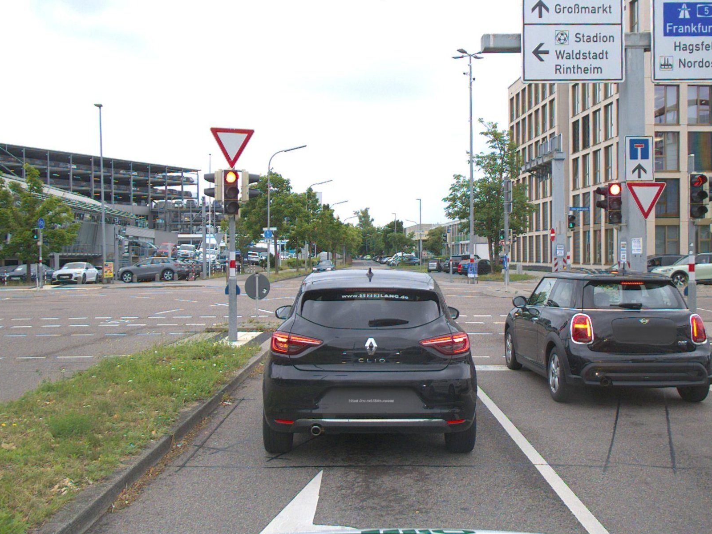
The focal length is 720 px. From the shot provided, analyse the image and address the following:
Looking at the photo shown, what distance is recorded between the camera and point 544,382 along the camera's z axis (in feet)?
30.2

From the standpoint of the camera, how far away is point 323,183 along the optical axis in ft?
252

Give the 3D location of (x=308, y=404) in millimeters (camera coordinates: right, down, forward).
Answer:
(-347, 953, 5260)

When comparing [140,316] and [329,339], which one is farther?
[140,316]

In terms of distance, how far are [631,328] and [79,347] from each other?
32.5 feet

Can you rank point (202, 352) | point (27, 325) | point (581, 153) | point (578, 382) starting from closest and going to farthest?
point (578, 382)
point (202, 352)
point (27, 325)
point (581, 153)

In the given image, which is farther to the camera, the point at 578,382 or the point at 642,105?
the point at 642,105

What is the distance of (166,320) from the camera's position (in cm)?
1922

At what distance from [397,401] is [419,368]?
29cm

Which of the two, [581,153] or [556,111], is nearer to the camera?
[581,153]

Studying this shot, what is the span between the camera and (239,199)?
66751mm

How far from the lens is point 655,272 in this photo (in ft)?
112

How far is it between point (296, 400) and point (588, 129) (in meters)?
66.7

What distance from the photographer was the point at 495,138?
5657 centimetres

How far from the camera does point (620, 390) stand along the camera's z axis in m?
8.62

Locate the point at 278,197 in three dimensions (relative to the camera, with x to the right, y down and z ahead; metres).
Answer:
(-6.01, -5.14, 55.70)

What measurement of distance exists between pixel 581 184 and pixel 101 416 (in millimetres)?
68206

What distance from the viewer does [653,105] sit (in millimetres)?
55674

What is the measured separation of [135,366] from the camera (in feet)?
29.5

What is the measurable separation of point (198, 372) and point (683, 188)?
55.1 metres

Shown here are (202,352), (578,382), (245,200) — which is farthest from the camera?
(245,200)

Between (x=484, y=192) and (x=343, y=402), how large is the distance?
5239 cm

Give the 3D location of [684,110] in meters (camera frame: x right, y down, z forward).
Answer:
(25.91, -11.78, 55.85)
